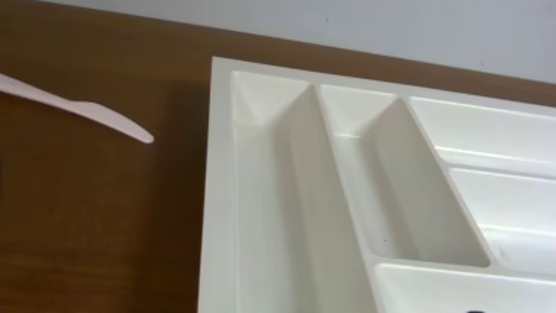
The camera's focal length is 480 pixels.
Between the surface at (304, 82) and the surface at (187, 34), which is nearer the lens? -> The surface at (304, 82)
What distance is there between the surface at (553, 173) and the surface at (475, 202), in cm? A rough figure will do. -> ~16cm
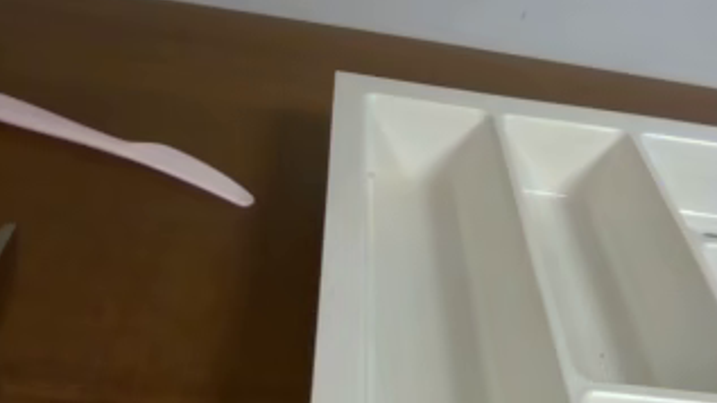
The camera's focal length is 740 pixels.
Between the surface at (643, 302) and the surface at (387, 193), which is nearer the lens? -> The surface at (643, 302)
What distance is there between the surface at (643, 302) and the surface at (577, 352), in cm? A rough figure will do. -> ~5cm
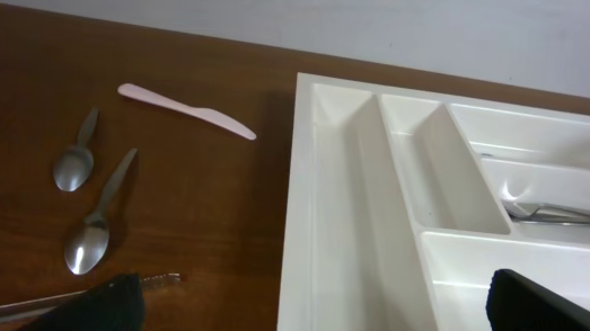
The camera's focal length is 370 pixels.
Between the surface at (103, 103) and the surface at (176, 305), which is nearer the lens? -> The surface at (176, 305)
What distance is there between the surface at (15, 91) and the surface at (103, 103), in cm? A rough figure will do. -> ~9cm
